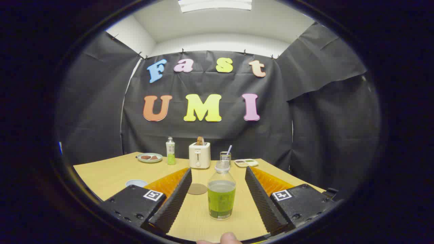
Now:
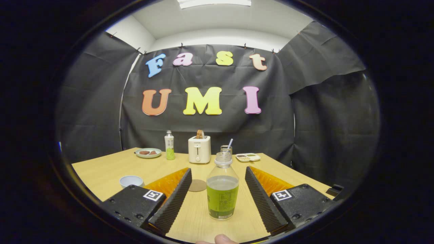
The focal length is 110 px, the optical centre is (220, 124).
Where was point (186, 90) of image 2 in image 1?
[187, 97]
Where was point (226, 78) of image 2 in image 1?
[226, 85]
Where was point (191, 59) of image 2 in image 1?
[191, 66]
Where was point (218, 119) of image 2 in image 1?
[217, 126]
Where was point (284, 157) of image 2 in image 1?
[282, 162]
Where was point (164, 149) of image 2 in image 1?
[165, 155]
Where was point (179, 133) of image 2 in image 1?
[180, 138]
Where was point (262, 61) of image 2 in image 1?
[261, 68]
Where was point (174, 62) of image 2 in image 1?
[175, 68]
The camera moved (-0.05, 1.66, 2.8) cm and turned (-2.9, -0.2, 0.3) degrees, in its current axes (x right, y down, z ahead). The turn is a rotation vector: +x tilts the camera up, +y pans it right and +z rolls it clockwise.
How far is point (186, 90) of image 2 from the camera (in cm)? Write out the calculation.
Match in image 1: (187, 97)
Lens distortion: too large to triangulate
Depth ~ 92.0 cm
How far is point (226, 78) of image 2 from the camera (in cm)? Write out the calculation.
Match in image 1: (226, 85)
Lens distortion: too large to triangulate
Depth ~ 95.2 cm
